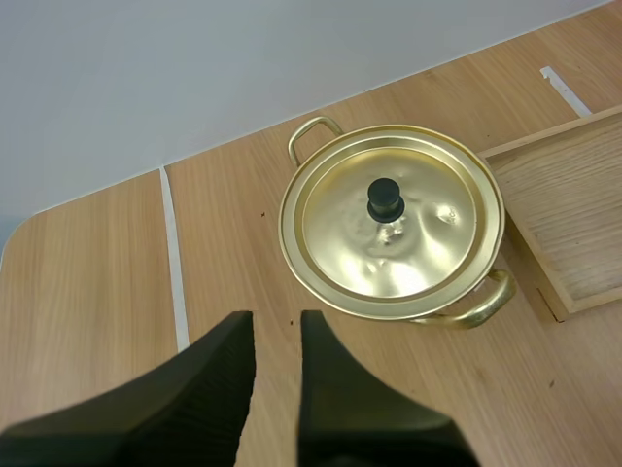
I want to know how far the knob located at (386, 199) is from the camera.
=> 26.6 cm
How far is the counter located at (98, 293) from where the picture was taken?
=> 39.9 cm
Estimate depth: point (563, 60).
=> 41.0 cm
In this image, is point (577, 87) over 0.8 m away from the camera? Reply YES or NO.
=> NO
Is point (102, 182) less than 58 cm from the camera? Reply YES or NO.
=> YES
